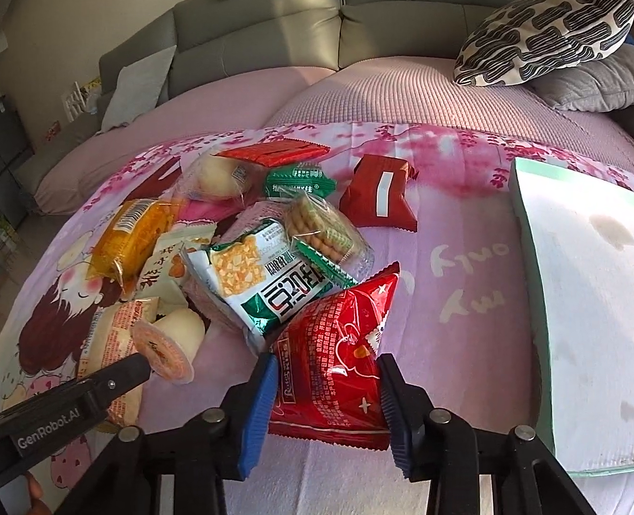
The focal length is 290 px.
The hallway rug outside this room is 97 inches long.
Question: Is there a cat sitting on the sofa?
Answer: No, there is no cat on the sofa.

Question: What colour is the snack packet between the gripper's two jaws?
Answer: Bright red

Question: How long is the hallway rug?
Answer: 97 inches

Question: How far does the surface at (250, 95) lie from the point of view of this shot?
Answer: ~63.1 cm

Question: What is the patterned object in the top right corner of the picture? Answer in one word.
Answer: Cushion

